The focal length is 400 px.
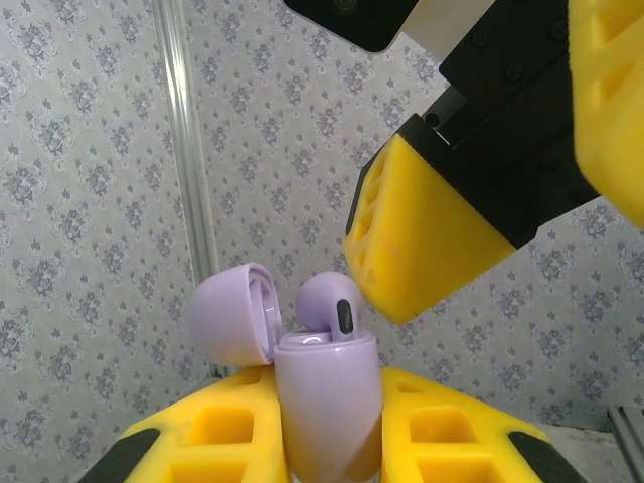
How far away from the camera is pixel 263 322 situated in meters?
0.08

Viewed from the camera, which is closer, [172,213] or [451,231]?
[451,231]

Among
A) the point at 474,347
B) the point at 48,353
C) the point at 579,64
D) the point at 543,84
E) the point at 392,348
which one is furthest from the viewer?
the point at 392,348

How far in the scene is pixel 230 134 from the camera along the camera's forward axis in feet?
2.55

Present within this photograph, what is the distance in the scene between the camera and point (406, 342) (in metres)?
0.72

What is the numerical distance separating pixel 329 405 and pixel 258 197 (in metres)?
0.74

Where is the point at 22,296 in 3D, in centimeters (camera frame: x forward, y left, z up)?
(52.9, 41.3, -7.4)

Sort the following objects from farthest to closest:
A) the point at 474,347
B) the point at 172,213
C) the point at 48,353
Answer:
the point at 172,213 → the point at 474,347 → the point at 48,353

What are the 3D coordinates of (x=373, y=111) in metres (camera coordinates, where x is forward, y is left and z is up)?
(0.666, -0.079, 0.221)

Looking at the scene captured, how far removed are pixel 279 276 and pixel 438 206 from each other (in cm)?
68.6

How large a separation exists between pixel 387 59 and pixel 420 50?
5.3 centimetres

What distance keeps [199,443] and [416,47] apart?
675 millimetres

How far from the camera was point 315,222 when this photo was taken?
744 millimetres

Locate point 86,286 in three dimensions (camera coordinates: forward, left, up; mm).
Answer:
(613, 377, -69)

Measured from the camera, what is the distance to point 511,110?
0.13 metres

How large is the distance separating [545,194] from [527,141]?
20 mm

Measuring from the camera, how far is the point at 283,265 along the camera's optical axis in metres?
0.79

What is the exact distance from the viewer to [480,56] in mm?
121

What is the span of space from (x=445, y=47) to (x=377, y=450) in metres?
0.13

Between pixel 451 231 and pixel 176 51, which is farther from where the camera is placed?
pixel 176 51

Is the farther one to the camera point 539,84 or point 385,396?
point 539,84

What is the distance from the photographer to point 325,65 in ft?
2.24

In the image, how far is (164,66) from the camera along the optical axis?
0.77 metres
